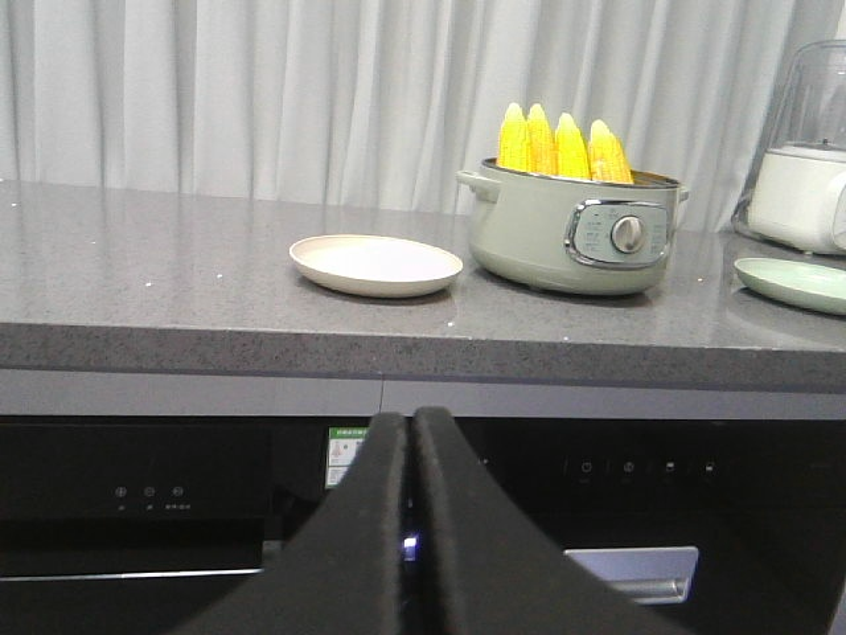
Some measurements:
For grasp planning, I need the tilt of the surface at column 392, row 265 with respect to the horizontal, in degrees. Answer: 6°
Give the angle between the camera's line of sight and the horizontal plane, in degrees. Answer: 20°
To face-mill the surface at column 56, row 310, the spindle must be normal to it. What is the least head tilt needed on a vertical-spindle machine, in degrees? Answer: 0°
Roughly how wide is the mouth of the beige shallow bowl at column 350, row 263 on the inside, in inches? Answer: 7.2 inches
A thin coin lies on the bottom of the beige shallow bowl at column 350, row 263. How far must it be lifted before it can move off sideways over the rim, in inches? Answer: 0.8 inches
